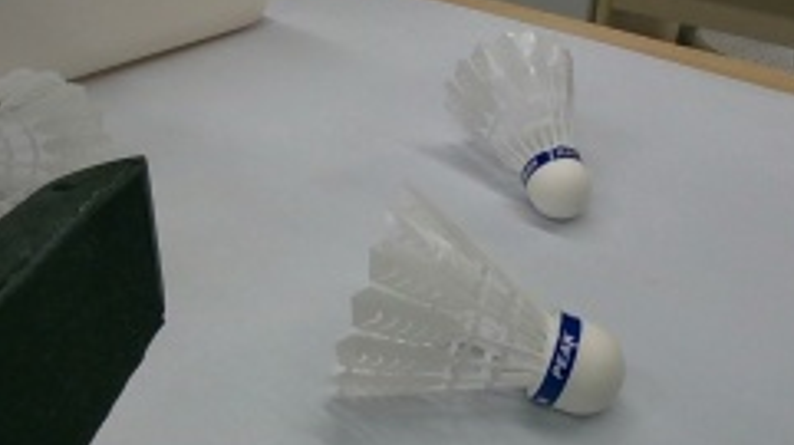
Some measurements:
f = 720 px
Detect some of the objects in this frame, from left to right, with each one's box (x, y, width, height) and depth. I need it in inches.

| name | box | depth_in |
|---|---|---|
| white shuttlecock | [336, 191, 290, 224] | 7.5 |
| white shuttlecock | [448, 30, 142, 191] | 12.0 |

